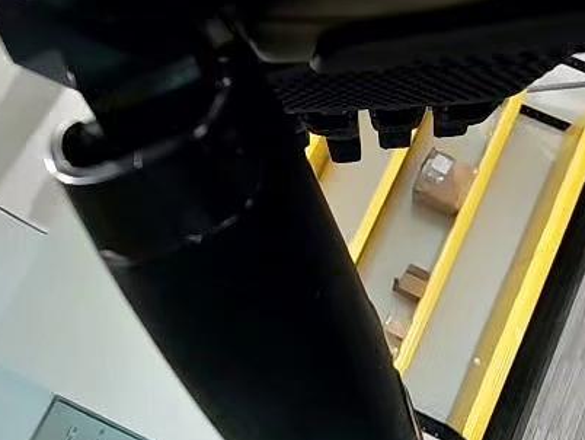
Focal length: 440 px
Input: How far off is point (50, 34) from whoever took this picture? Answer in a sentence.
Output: The depth is 50mm.
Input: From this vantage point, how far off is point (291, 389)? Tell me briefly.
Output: Close to 62mm.
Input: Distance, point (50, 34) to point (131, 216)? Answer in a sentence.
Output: The distance is about 20mm.
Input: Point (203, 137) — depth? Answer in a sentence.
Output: I'd estimate 52mm.
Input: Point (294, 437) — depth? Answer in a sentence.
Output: It's about 66mm away.
